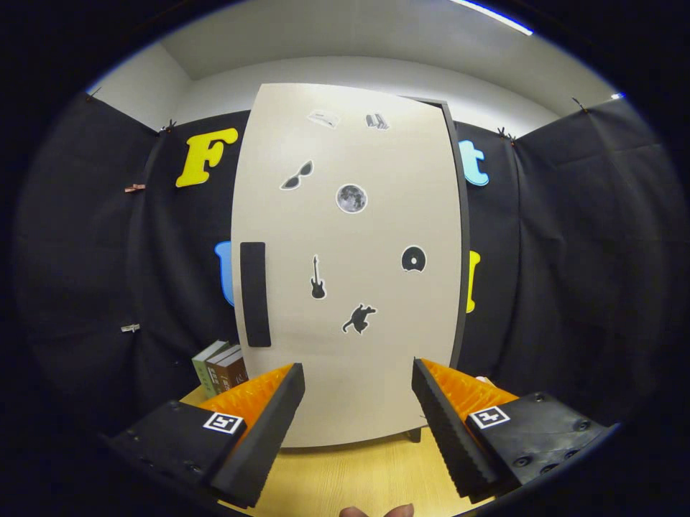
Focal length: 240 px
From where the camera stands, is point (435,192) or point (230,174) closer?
Point (435,192)
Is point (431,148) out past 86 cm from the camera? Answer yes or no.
No
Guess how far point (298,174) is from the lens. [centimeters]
29.5 cm
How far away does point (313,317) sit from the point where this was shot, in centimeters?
30.5 cm
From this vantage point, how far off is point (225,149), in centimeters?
83.3 cm
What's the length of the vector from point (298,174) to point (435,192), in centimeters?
21.5 cm
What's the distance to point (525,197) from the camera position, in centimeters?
90.5 cm
